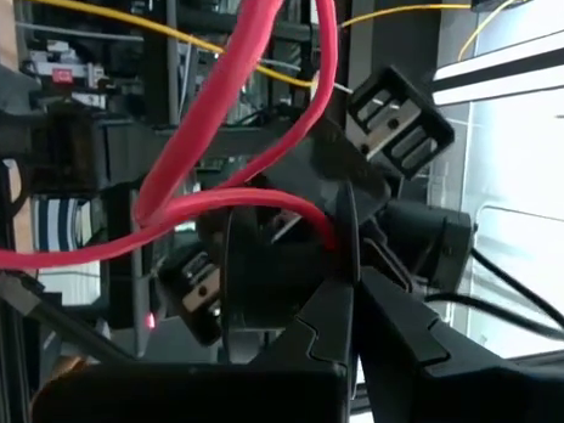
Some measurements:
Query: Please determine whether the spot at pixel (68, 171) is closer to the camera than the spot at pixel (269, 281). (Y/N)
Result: N.
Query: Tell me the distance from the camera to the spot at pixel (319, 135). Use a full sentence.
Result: The z-distance from the camera to the spot at pixel (319, 135) is 0.200 m.
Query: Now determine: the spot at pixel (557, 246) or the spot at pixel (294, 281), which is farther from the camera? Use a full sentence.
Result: For the spot at pixel (557, 246) versus the spot at pixel (294, 281), the deeper object is the spot at pixel (557, 246).
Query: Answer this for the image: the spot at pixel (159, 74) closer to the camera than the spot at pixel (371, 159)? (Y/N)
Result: N.
